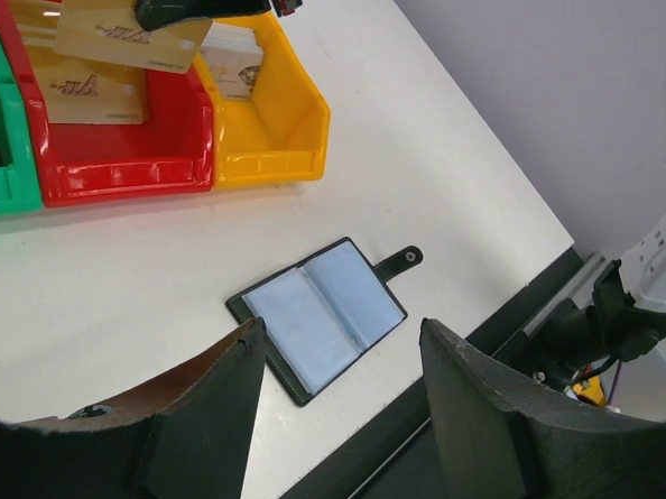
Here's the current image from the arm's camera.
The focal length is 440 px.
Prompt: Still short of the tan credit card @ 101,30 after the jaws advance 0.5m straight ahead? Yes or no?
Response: No.

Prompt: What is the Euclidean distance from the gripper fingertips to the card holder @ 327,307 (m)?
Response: Roughly 0.239m.

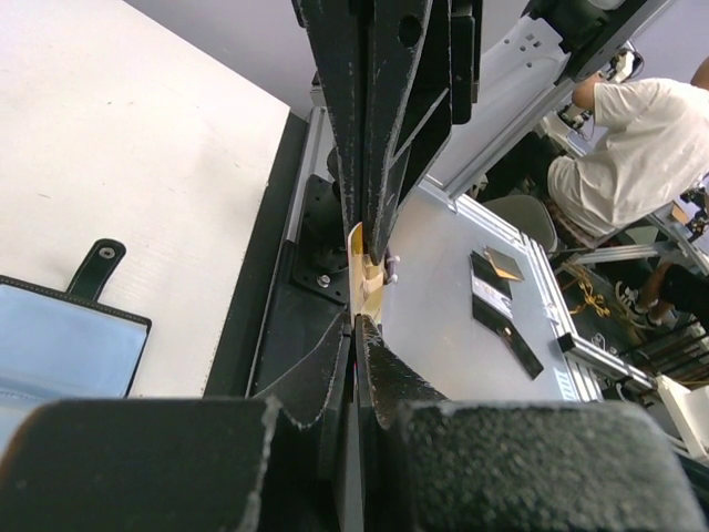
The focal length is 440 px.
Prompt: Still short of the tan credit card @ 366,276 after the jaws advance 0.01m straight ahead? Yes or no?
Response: Yes.

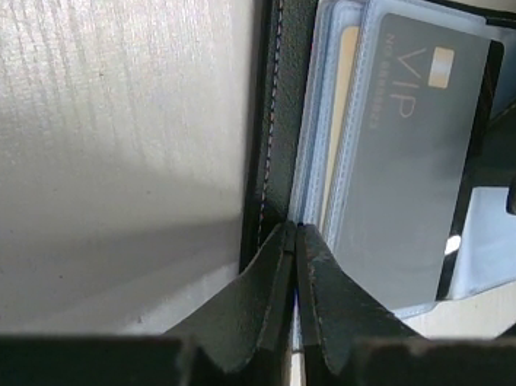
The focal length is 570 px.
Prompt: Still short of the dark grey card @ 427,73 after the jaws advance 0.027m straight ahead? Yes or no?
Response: Yes.

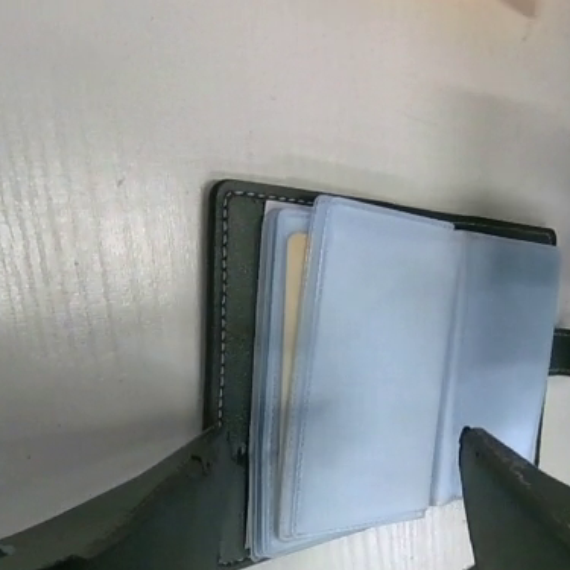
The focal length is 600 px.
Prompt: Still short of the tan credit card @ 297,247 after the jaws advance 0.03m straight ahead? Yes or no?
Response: Yes.

